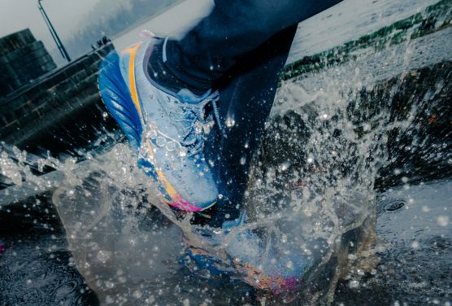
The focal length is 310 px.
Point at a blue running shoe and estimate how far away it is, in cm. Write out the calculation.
Position in the image: (160, 128)
Edges: (116, 53), (207, 207)
Apparent size = sqrt((207 - 116)^2 + (207 - 53)^2) = 179 px
Physical size ≈ 26.0 cm
Depth = focal length * physical size / apparent size = 310 * 26.0 / 179 = 45.0 cm
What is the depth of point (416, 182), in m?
0.55
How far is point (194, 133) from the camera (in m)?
0.45
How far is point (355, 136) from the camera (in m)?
0.61
